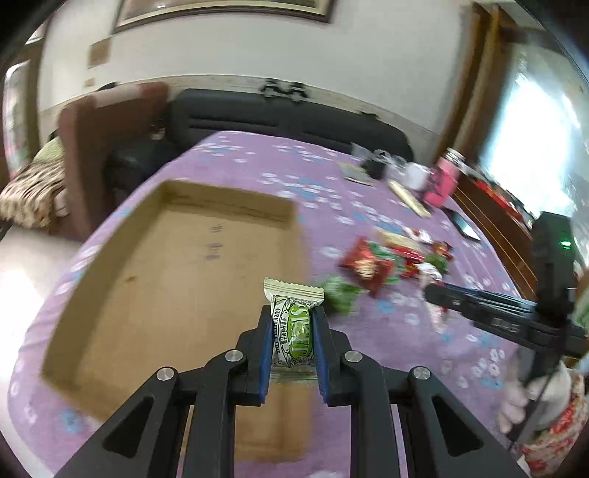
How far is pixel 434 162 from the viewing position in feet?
4.706

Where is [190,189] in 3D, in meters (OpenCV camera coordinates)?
(-0.145, -0.092, 0.292)

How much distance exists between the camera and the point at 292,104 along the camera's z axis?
127.7cm

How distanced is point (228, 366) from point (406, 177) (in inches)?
27.41

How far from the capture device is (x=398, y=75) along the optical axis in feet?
3.966

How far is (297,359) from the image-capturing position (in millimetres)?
98

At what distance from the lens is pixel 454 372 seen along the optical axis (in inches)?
7.44

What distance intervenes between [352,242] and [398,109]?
1754 millimetres

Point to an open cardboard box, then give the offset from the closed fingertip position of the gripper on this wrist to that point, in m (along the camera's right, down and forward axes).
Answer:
[158, 279], offset (-0.135, -0.008, 0.072)

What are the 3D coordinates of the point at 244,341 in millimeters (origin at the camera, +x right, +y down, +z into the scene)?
(-20, 37, 90)

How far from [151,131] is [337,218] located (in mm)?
1566

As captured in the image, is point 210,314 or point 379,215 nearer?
point 210,314

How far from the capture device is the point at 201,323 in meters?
0.182

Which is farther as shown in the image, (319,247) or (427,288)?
(319,247)

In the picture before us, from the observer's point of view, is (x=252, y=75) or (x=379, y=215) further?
(x=252, y=75)

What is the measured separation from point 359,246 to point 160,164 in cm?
129.6

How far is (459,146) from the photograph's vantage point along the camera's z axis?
115.6 cm

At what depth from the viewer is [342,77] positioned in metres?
1.274
